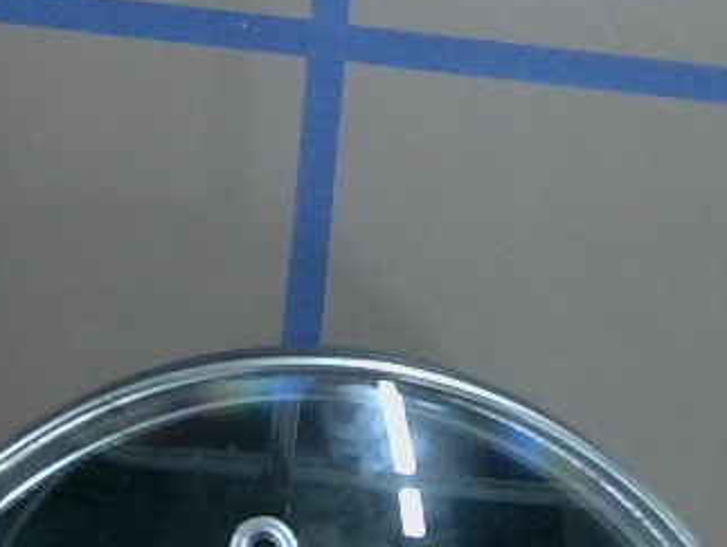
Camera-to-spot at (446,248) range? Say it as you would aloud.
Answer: twenty-eight centimetres
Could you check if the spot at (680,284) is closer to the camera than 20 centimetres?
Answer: nope
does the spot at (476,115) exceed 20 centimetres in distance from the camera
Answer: yep
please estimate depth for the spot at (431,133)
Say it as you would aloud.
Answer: twenty-eight centimetres
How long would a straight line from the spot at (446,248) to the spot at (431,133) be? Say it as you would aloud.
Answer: three centimetres
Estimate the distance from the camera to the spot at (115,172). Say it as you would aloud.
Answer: twenty-six centimetres
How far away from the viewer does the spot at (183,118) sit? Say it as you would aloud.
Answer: twenty-seven centimetres
